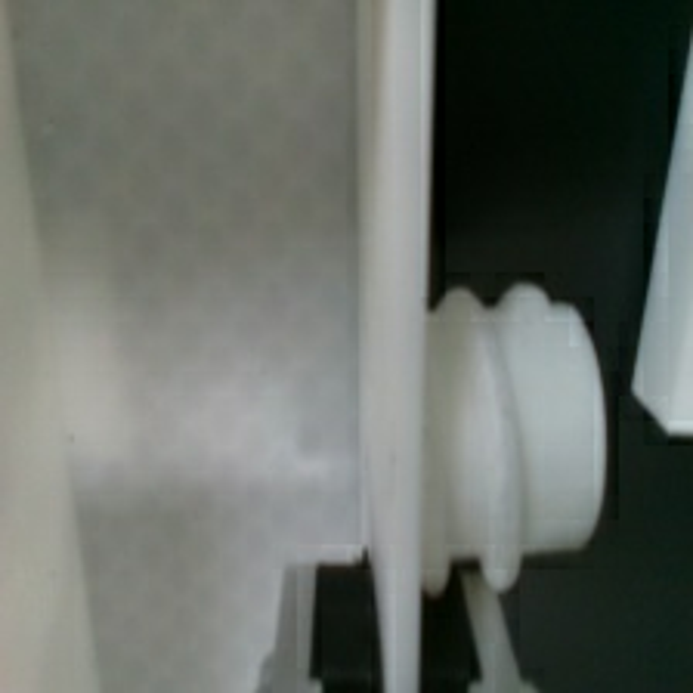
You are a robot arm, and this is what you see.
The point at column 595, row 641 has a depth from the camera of 12.7 centimeters.
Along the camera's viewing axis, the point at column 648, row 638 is 12.9 centimeters out.
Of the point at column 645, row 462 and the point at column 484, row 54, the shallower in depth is the point at column 484, row 54.
